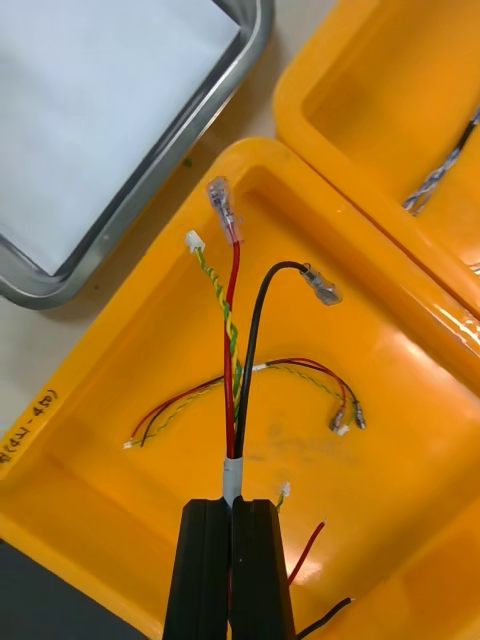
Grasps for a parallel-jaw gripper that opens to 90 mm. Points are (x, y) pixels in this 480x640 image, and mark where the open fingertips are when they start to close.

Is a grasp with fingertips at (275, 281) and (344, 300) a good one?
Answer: Yes

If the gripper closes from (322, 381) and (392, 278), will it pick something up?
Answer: No

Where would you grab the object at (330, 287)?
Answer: [[228, 296], [350, 274]]

